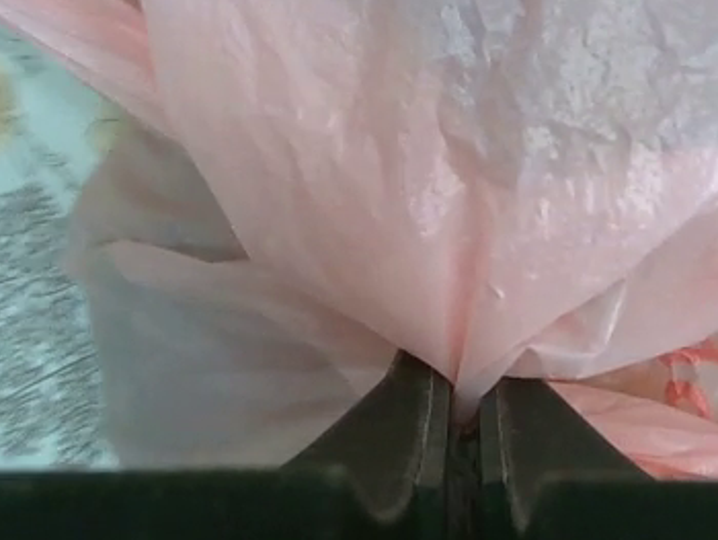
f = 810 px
How far from the camera would you say the pink bag seen at (517, 95) is, in centimeters? Digits only. It may not be in the frame, in which case answer 'none'. 10.6
